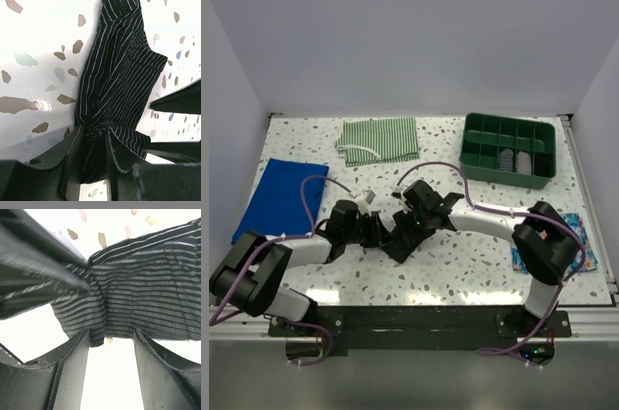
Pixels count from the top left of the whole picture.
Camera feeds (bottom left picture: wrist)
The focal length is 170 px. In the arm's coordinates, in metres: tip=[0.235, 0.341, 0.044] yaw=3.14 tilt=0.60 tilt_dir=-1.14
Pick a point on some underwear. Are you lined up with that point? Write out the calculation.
Underwear: at (163, 288)
Where the gripper would land, going straight down: (115, 324)
Error right in the image: about 0.043 m
Error up in the image: about 0.039 m
Image right, in the arm's axes = (cos(yaw), sin(yaw)) = (cos(3.14), sin(3.14)) = (-1.000, 0.002)
Image up, in the arm's axes = (-sin(yaw), cos(yaw)) = (-0.002, -1.000)
Move = error right * image right + error up * image up = 0.043 * (-1.000, 0.002) + 0.039 * (-0.002, -1.000) = (-0.043, -0.039) m
New position = tip + move = (0.235, 0.341) + (-0.043, -0.039) = (0.192, 0.302) m
Distance to move = sqrt((-0.043)^2 + (-0.039)^2) = 0.058 m
Lined up (within 0.02 m)? 0.058 >= 0.02, so no
